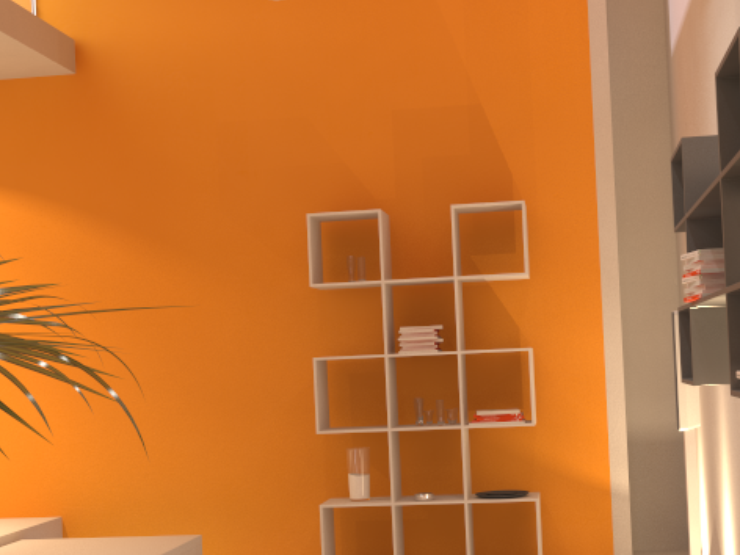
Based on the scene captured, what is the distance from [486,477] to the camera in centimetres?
777

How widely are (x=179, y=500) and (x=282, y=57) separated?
263 centimetres

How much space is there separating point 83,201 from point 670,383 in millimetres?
3605

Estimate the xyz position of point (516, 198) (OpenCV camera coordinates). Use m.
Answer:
(0.82, -0.44, 7.83)

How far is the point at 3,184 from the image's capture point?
8272 mm

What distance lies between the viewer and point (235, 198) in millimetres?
8059

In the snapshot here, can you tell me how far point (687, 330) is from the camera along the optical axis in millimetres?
4867

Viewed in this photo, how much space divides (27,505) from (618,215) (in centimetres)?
389

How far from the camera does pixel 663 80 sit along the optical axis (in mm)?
8250

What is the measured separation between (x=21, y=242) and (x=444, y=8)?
282cm

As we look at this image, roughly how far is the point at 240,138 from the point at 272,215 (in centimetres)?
48

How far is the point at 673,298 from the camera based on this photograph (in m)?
8.17

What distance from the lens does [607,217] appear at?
25.4 ft

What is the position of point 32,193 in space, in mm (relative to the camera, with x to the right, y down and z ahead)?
(-1997, -494, 8239)

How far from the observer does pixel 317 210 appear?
7.99m

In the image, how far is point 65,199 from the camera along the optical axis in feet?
26.9

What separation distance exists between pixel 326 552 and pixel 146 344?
1.63 metres

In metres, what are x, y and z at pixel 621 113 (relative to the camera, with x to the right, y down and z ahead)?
(1.49, -0.97, 8.27)
